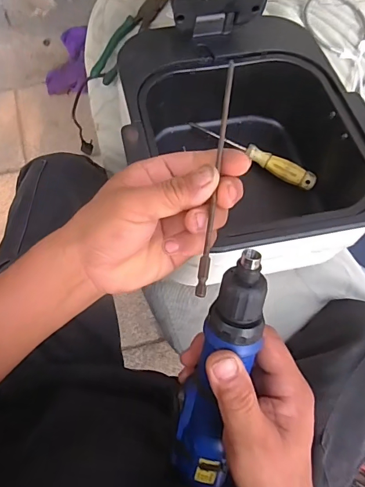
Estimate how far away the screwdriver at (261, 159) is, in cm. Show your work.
Edges: (191, 123), (314, 185)
Physical size across the view ≈ 20.4 cm
Size in the image = √((314 - 191)² + (185 - 123)²) = 138 px
Focal length ≈ 390 px
Depth = focal length · physical size / size in the image = 390 · 20.4 / 138 = 57.7 cm
